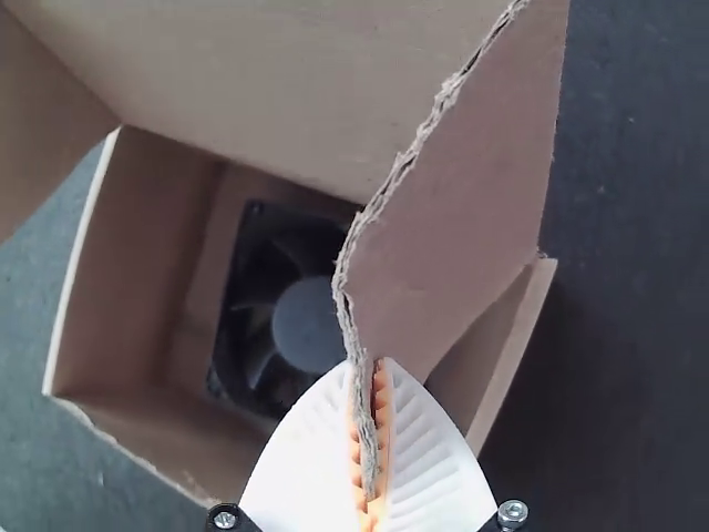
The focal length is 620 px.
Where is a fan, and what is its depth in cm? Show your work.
Position in the image: (279, 338)
Edge pixels: (268, 414), (305, 213)
Size in pixels = √((305 − 268)² + (414 − 213)²) = 204 px
Physical size ≈ 9.1 cm
Depth = focal length × physical size ÷ size in pixels = 620 × 9.1 ÷ 204 = 27.7 cm
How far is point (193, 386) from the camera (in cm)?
30.7
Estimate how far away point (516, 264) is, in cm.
18.1
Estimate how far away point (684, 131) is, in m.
0.240
